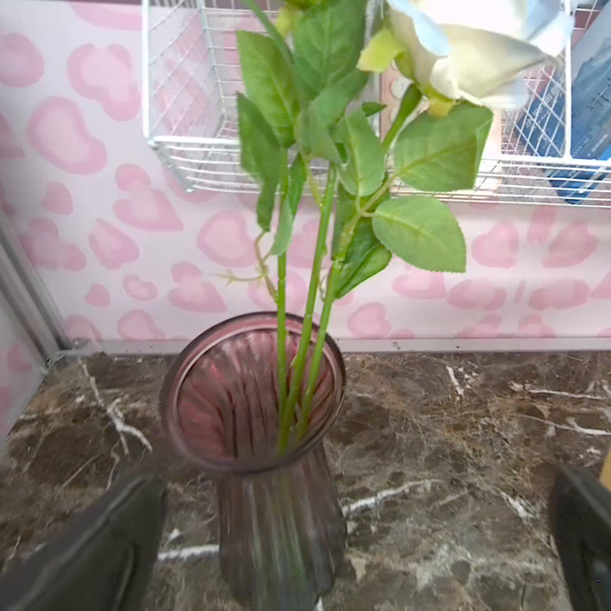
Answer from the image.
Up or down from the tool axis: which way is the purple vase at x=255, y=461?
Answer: down
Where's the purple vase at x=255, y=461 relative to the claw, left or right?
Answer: left
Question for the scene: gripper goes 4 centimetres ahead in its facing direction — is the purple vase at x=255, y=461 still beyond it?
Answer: yes
